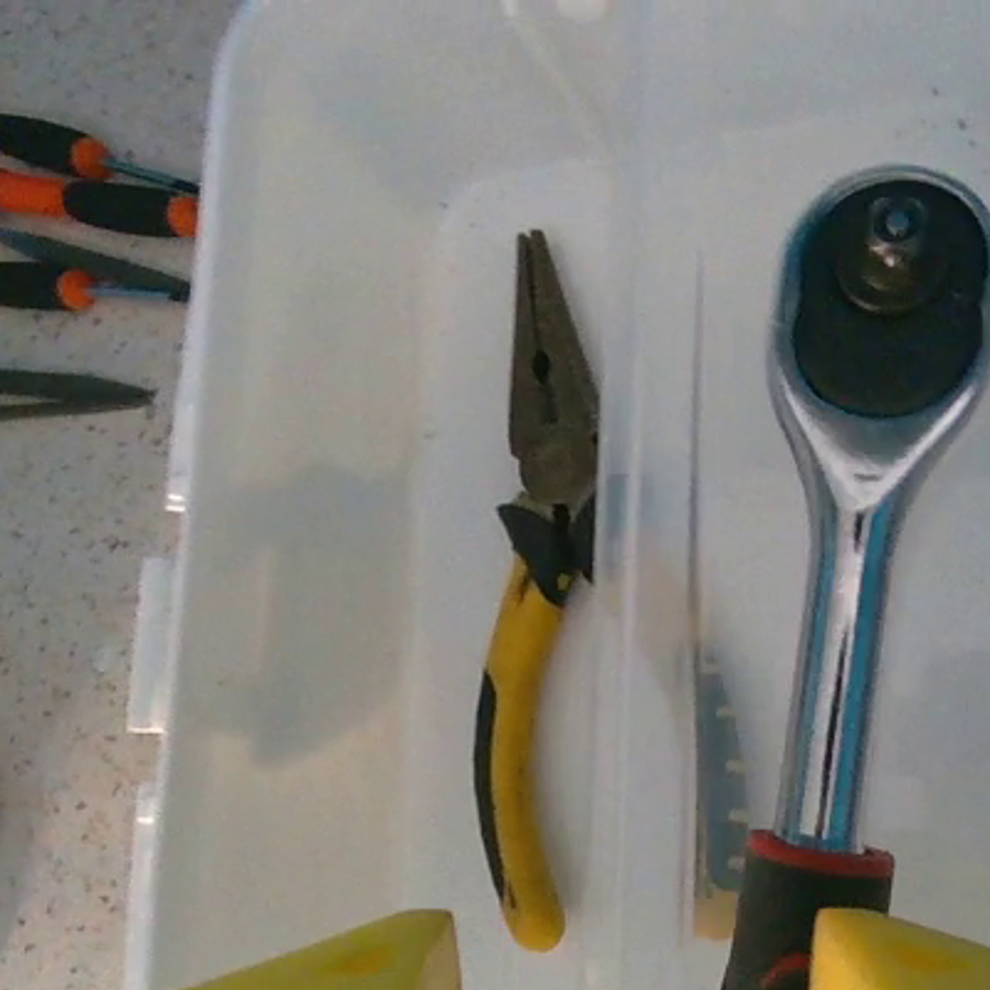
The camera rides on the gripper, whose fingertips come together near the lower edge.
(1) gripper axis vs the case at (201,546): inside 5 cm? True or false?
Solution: False.
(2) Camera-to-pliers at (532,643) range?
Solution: 21.1 cm.
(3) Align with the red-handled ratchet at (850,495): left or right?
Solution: Right.
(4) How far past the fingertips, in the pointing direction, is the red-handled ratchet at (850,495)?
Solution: 4.3 cm.
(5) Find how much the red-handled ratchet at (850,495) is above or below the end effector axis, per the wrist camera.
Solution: 3.2 cm up.
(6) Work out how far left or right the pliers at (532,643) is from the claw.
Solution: 2.1 cm to the left.
